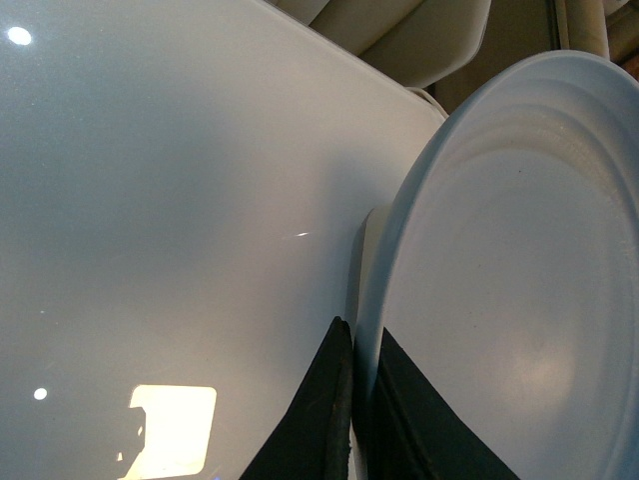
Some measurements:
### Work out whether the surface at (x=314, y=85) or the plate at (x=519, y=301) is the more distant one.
the surface at (x=314, y=85)

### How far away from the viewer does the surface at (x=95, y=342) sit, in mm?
321 mm

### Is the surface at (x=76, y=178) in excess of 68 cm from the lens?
no

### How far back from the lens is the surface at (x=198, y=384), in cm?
36.5 cm

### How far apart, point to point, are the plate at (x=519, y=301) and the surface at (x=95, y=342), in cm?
31.5 cm

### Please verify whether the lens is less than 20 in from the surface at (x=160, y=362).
yes

